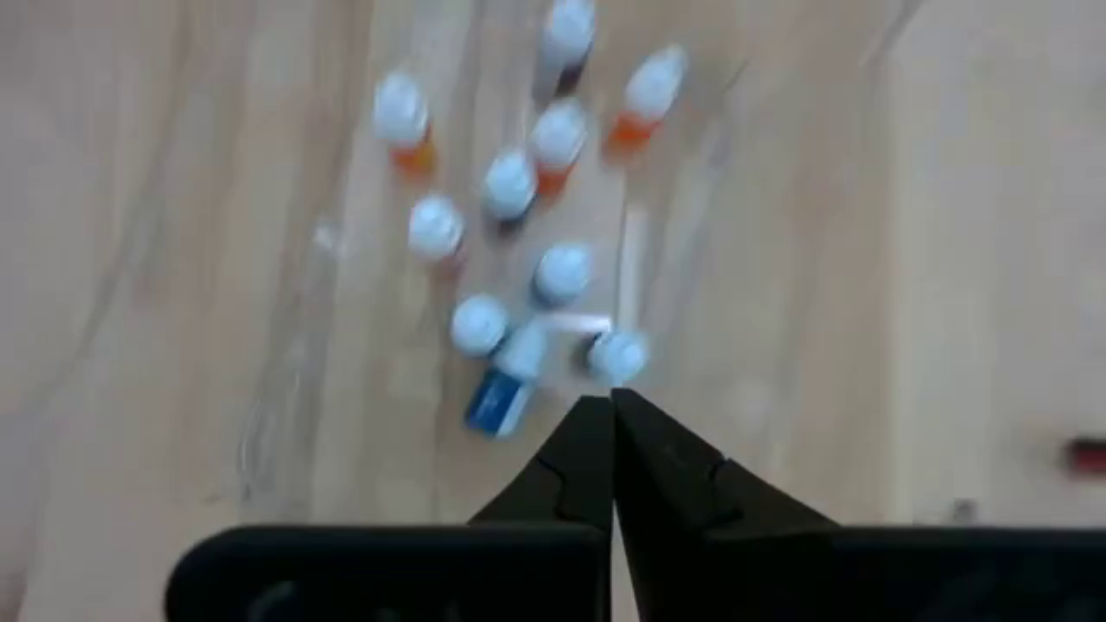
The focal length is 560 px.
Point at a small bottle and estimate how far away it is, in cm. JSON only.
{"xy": [401, 113], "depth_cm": 17.2}
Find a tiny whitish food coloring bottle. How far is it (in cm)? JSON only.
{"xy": [477, 327], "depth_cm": 17.4}
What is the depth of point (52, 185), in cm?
20.1
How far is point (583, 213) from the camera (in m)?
0.22
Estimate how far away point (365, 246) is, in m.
0.21
